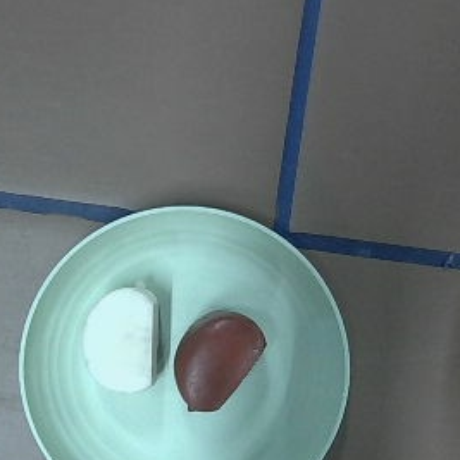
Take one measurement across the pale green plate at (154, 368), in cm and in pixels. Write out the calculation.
Real size ≈ 20.0 cm
Edge pixels: (19, 368), (348, 368)
Apparent size = 348 − 19 = 329 px
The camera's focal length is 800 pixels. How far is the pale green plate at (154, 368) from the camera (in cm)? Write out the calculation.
Distance from the camera = focal length × real size ÷ apparent size = 800 × 20.0 ÷ 329 = 48.6 cm
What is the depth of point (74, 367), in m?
0.504
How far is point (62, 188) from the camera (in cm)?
49.6
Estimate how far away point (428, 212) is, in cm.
49.9
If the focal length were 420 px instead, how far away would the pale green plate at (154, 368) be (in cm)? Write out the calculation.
Distance from the camera = focal length × real size ÷ apparent size = 420 × 20.0 ÷ 329 = 25.5 cm
